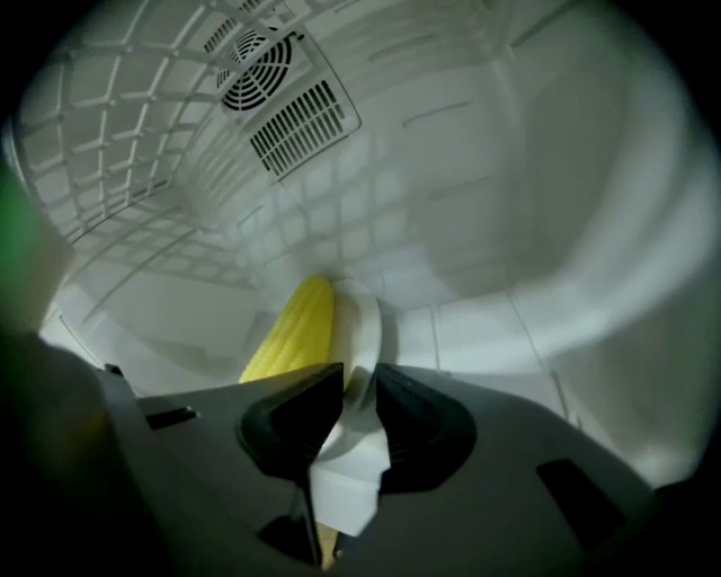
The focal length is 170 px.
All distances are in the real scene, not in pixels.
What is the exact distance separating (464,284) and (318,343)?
0.13 m

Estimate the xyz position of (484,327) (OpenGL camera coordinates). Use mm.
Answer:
(89, -31, -103)

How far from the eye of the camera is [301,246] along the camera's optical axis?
0.600 ft

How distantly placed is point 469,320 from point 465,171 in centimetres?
11.4

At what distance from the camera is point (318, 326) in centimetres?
13.1

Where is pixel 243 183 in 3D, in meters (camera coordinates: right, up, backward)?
(-0.122, 0.107, -0.145)

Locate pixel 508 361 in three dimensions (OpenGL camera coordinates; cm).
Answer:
(9.1, -4.7, -7.9)

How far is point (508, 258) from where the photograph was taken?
11.8 centimetres

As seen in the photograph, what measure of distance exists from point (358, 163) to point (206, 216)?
21.0 cm

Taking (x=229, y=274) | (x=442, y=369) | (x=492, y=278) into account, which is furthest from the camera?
(x=229, y=274)

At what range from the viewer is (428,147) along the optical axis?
102 millimetres

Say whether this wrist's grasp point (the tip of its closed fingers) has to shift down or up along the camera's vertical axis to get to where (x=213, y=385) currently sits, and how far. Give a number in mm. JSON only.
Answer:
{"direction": "down", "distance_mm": 69}

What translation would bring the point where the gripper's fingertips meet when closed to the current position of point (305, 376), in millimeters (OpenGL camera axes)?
(-19, 7, 31)

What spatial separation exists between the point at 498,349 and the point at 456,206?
112mm

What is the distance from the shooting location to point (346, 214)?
152mm

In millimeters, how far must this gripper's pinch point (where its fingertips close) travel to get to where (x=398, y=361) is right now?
37

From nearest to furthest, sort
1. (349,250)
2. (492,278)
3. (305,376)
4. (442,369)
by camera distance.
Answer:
(305,376)
(442,369)
(492,278)
(349,250)

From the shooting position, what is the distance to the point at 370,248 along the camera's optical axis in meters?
0.17

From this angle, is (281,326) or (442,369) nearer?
(442,369)

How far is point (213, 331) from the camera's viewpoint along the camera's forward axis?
171mm

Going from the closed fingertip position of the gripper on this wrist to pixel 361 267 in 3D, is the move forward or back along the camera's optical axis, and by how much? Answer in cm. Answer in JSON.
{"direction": "forward", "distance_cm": 7.6}

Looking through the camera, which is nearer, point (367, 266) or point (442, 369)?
point (442, 369)

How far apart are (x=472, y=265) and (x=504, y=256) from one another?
0.096 ft

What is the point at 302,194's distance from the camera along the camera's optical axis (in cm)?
14.7

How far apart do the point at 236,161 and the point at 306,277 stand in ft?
0.51

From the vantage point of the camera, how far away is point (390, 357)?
12.1cm

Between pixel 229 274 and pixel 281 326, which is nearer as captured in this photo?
pixel 281 326
